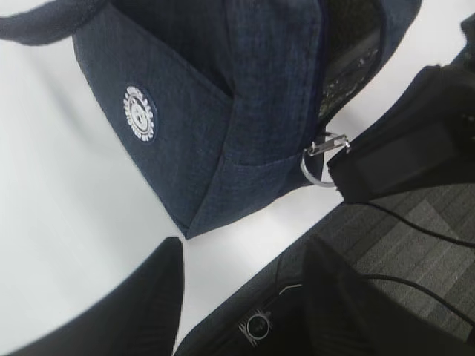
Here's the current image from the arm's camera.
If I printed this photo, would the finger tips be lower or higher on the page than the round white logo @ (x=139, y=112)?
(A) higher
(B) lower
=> (B)
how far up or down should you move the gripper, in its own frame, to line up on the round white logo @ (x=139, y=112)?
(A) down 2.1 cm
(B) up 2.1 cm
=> (B)
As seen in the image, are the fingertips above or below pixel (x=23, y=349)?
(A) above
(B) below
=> (A)
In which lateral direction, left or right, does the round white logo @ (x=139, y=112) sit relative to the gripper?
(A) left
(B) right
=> (A)
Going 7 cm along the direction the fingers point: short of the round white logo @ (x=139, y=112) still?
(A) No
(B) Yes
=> (B)
